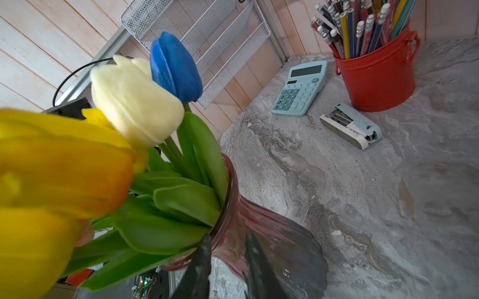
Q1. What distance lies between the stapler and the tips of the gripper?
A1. Estimated at 324 mm.

